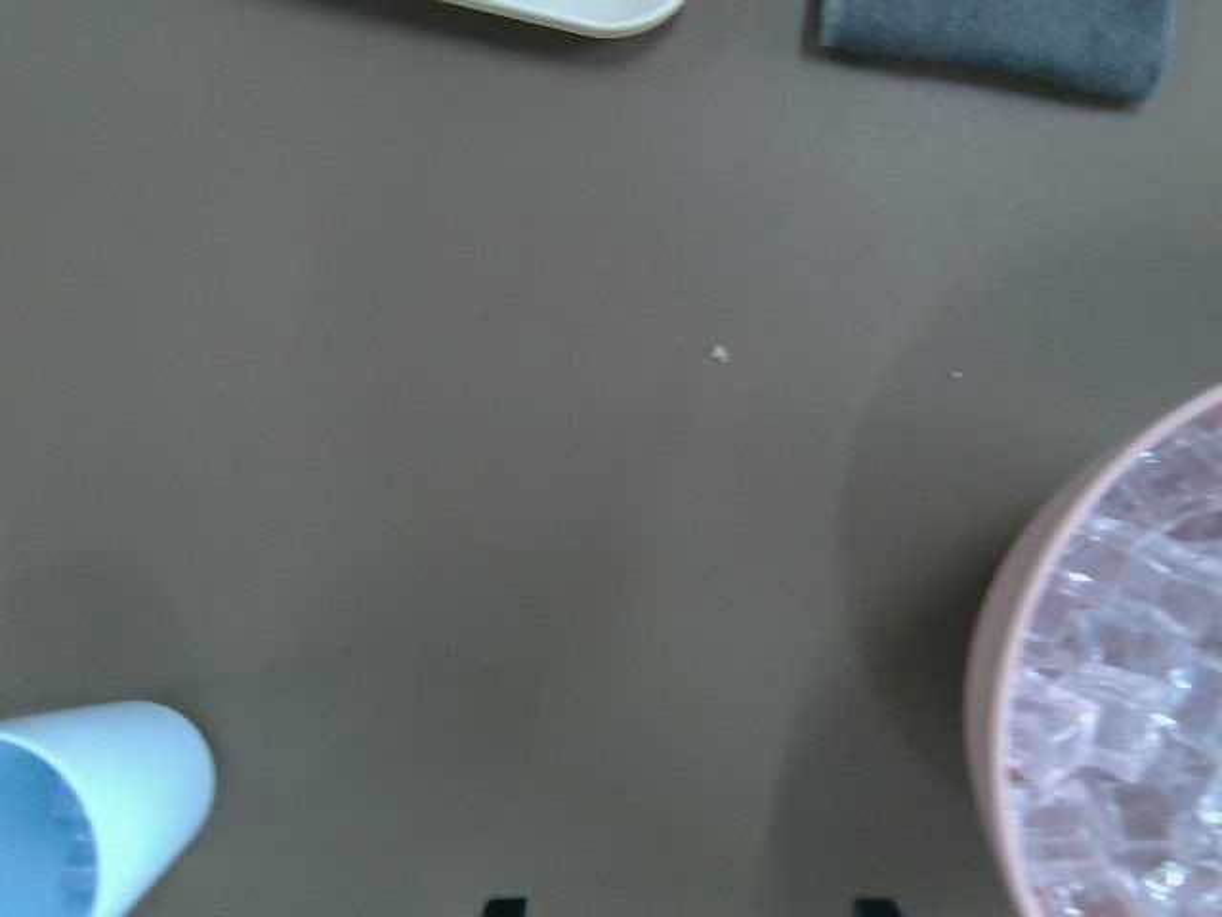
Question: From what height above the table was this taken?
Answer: 315 mm

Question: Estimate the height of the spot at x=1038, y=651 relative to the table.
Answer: 51 mm

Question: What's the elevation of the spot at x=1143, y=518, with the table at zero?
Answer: 51 mm

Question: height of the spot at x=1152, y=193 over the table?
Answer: 0 mm

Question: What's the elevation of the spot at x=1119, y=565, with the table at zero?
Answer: 64 mm

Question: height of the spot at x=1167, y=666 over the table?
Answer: 61 mm

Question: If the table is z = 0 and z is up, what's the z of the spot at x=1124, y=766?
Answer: 62 mm

